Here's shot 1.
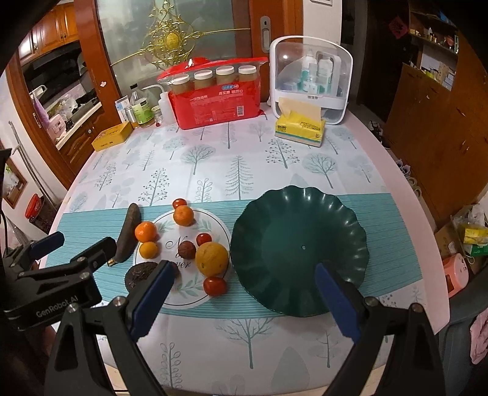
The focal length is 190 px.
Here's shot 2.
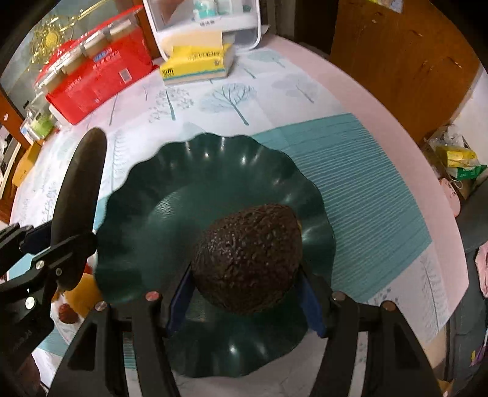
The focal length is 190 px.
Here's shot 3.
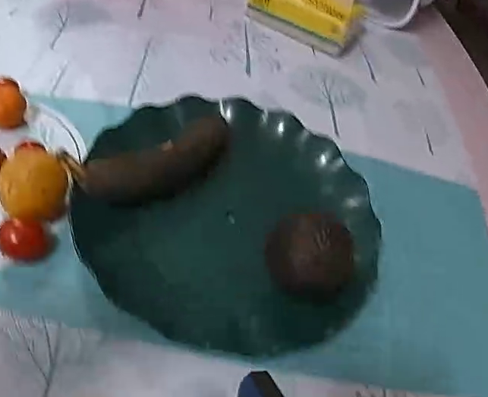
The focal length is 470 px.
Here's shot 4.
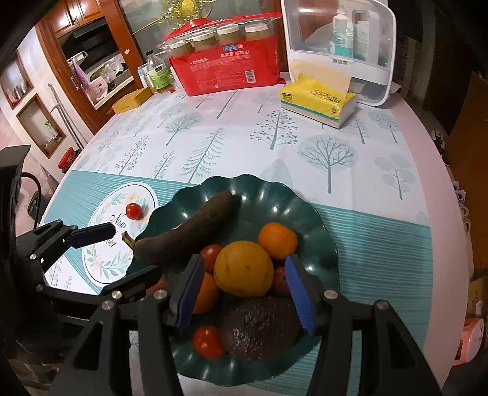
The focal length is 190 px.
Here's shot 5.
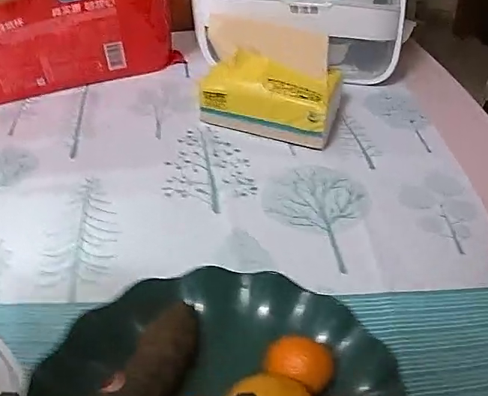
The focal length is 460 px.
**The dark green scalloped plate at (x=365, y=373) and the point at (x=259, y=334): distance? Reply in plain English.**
roughly 7.6 cm

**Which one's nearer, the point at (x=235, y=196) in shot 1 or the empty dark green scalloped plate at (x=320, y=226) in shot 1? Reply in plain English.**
The empty dark green scalloped plate at (x=320, y=226) in shot 1 sits closer.

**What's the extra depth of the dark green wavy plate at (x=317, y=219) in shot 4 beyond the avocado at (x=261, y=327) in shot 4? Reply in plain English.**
Close to 6.8 cm.

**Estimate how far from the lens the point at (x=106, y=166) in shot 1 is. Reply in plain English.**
The point at (x=106, y=166) in shot 1 sits about 51.3 cm away.

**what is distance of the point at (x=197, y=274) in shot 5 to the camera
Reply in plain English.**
I'd estimate 30.6 cm.

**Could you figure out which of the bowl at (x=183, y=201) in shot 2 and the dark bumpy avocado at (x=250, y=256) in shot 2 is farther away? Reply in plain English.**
The bowl is further.

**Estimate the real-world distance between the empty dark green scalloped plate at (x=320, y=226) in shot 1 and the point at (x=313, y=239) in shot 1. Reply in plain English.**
~3.3 cm

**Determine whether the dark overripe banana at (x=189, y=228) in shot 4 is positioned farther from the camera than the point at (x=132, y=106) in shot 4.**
no

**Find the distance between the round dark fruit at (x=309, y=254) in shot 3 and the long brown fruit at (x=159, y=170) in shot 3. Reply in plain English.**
Roughly 12.6 cm in a straight line.

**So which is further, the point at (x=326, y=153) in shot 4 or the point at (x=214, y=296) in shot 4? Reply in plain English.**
Probably the point at (x=326, y=153) in shot 4.

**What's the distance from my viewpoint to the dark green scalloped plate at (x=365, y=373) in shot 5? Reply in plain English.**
Looks like 26.4 cm.

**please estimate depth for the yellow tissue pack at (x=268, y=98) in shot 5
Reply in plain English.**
That's 44.5 cm.

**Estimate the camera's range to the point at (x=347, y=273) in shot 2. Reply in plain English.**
It's about 15.4 cm away.

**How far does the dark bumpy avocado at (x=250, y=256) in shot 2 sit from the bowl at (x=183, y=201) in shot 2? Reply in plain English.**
12.7 cm

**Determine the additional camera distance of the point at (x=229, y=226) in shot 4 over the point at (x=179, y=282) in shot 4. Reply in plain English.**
13.6 cm.

